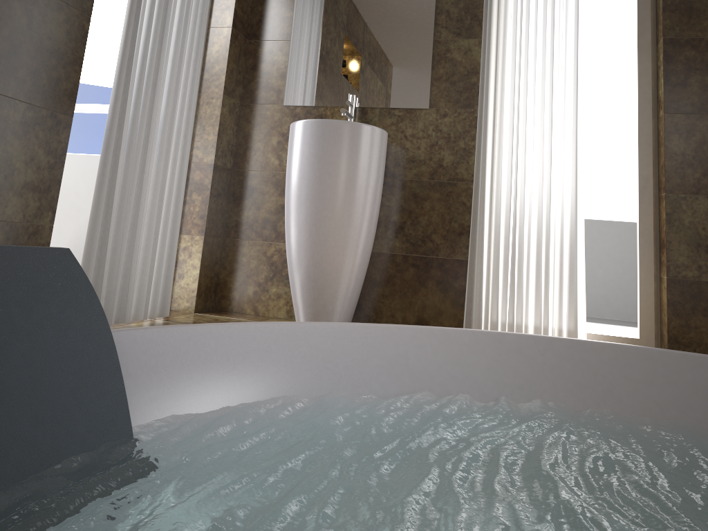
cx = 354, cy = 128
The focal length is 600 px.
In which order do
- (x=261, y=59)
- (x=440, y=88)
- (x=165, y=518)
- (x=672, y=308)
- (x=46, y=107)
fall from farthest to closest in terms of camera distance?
(x=261, y=59) → (x=440, y=88) → (x=672, y=308) → (x=46, y=107) → (x=165, y=518)

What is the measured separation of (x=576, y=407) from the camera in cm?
125

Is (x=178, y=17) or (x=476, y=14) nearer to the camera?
(x=178, y=17)

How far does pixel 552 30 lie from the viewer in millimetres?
2834

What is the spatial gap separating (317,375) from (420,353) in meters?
0.25

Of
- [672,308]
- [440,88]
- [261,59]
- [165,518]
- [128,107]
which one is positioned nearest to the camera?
[165,518]

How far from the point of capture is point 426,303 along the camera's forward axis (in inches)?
108

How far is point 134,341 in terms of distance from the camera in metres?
0.96

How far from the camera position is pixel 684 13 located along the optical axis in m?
2.73

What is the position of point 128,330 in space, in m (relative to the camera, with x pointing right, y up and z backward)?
(-0.36, -0.33, -0.97)

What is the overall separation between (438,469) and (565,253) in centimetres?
201

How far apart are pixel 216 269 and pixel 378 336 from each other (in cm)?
189

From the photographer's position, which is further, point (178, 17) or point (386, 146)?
point (386, 146)

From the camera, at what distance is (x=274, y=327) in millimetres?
1185

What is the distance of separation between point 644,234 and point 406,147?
1.14 metres

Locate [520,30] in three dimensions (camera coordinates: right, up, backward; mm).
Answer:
(799, 467, -2870)

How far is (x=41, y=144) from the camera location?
1878mm

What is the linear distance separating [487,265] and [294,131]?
3.45 ft

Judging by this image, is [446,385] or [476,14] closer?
[446,385]

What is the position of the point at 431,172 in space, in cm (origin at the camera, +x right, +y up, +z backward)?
(37, -21, -287)

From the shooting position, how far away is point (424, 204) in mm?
2850

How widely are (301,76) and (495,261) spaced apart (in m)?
1.35

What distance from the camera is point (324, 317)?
2.52m
